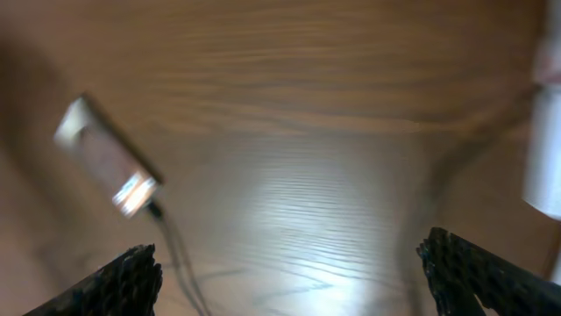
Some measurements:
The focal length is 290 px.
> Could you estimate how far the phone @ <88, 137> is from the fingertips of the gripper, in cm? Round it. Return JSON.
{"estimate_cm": 38}
